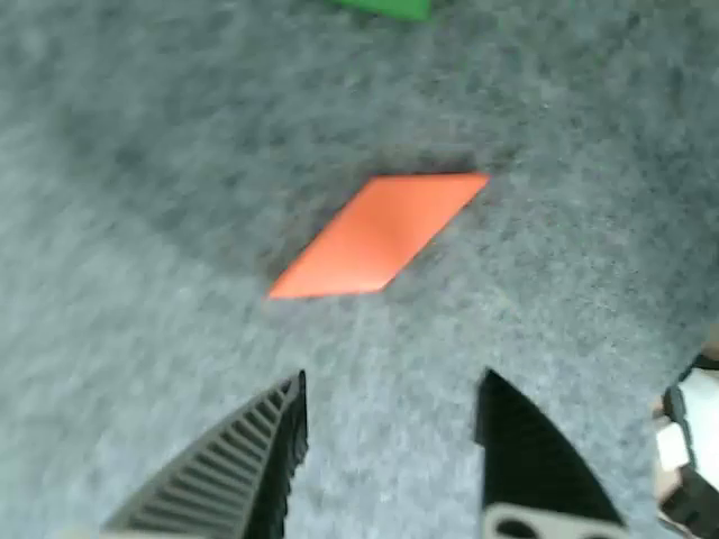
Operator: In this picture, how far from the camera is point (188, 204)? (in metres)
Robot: Its depth is about 0.160 metres.
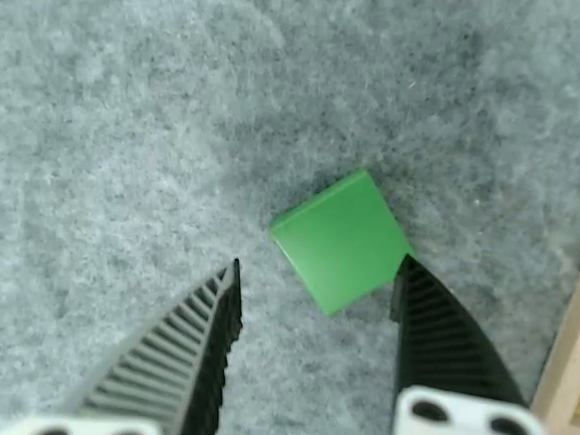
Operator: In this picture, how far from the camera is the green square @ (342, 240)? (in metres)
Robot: Its depth is about 0.140 metres.
